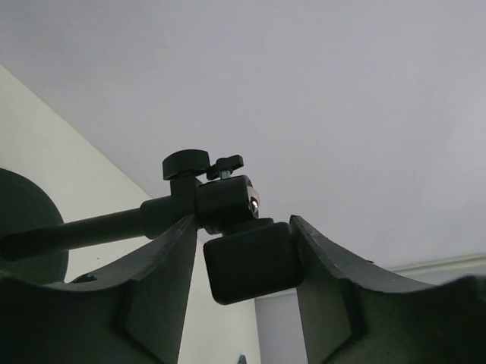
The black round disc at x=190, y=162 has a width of 1.3cm.
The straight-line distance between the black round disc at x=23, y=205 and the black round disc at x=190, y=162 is 13.7cm.
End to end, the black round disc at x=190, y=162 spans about 2.6cm.
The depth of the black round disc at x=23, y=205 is 20.7cm.
